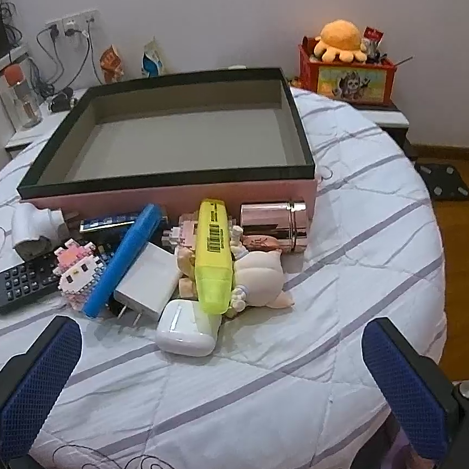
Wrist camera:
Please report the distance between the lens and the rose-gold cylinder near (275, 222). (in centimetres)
25.9
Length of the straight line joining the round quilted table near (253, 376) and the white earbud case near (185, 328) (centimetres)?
5.6
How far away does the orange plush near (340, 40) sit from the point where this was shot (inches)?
37.5
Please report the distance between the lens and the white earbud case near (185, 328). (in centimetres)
22.0
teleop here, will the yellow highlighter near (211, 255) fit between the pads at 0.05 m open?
Yes
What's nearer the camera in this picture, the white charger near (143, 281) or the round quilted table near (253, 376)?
round quilted table
